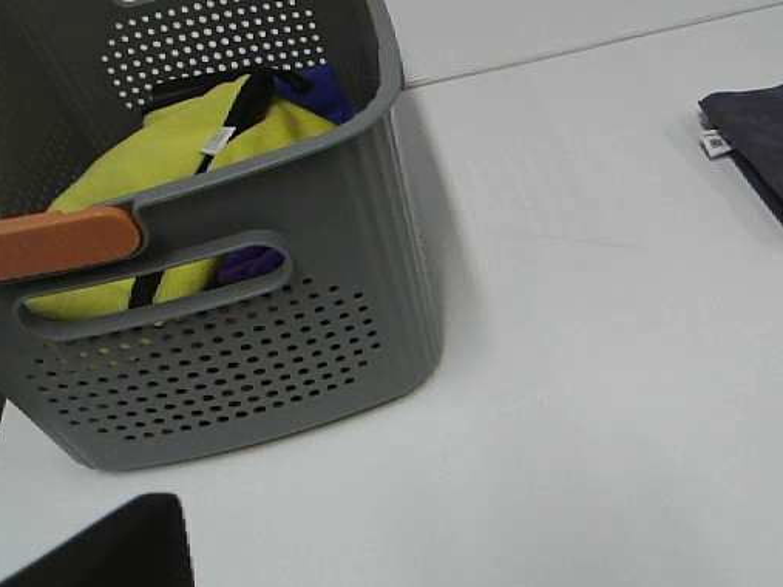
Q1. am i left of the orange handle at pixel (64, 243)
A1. No.

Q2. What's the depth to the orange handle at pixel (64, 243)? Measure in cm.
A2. 29.1

